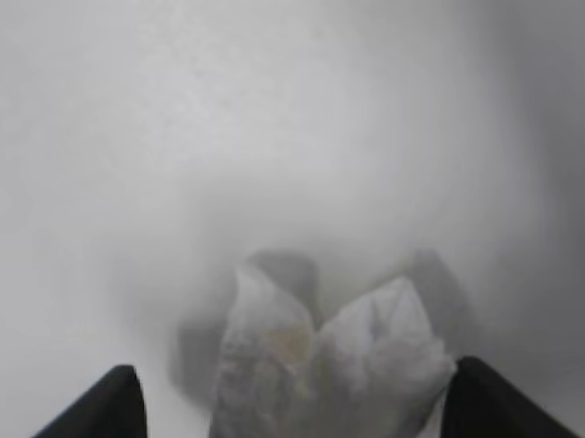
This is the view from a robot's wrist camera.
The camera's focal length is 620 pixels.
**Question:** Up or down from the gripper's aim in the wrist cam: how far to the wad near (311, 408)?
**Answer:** 0.1 cm up.

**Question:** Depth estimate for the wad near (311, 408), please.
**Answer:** 12.1 cm.

